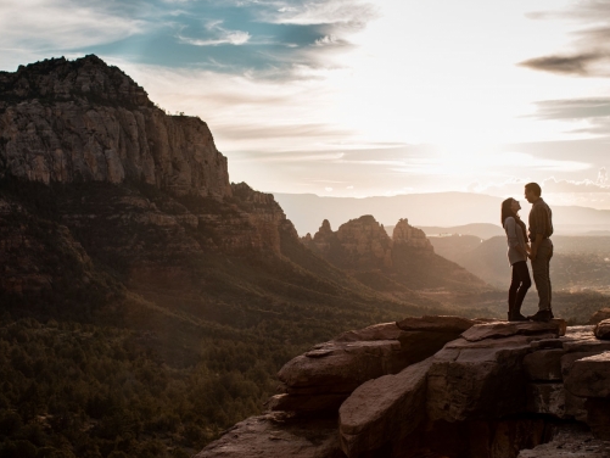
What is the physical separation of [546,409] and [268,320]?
157ft

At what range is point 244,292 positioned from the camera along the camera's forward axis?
227 feet

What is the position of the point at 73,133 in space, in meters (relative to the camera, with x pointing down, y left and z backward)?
(-11.15, 26.97, -77.58)

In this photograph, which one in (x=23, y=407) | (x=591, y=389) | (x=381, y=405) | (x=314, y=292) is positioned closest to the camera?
(x=591, y=389)

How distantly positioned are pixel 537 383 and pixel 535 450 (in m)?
2.14

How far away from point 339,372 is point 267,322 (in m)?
44.1

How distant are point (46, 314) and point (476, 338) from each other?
46.9 m

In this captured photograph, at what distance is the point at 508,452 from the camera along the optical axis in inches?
619

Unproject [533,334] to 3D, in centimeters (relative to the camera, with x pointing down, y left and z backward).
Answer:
(258, -561, -1619)

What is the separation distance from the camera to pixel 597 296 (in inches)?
3011

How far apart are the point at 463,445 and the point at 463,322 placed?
3373mm

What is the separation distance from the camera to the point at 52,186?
73.4m

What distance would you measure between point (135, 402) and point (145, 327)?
1911 cm

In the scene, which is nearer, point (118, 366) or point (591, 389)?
point (591, 389)

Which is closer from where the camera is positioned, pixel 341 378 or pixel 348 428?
pixel 348 428

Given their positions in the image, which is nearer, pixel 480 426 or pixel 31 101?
pixel 480 426

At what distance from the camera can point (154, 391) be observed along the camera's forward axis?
4295 centimetres

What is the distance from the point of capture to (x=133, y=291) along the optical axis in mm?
64621

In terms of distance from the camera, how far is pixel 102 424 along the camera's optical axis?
1332 inches

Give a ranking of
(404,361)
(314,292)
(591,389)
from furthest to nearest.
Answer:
(314,292), (404,361), (591,389)

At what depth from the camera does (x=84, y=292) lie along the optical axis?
59.6 m

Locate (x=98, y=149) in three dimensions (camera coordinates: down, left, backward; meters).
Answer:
(-9.36, 24.27, -78.00)

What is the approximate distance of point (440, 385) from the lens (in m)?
15.7
